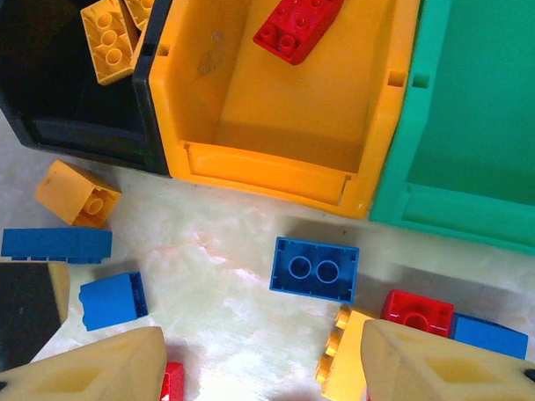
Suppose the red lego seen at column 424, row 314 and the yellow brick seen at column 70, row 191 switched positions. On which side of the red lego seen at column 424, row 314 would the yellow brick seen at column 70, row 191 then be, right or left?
Right.
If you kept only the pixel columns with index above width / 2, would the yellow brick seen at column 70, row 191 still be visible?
No.
